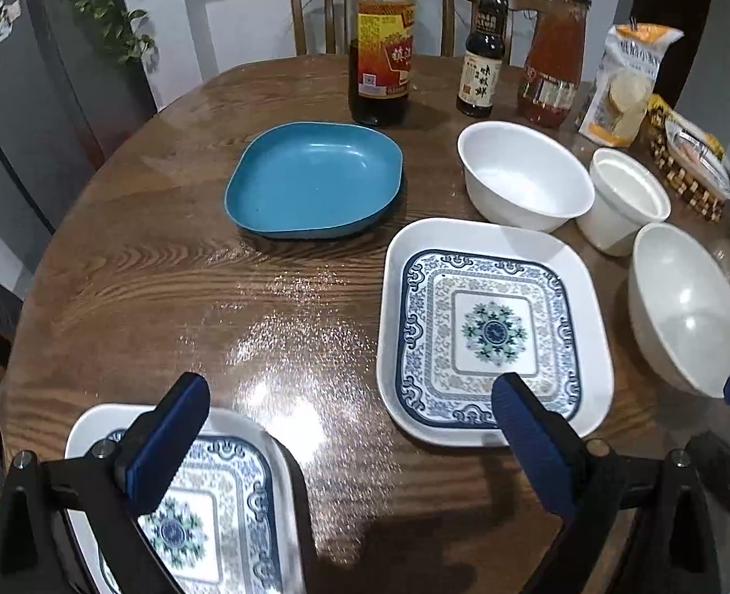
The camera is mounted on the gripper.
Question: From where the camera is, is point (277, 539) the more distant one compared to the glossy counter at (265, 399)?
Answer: no

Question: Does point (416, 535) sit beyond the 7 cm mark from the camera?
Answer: yes

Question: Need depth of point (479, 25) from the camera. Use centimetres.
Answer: 25.7

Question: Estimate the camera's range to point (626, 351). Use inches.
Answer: 7.8

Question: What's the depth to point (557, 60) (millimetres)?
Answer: 272

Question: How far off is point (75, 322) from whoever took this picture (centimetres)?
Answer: 19.9

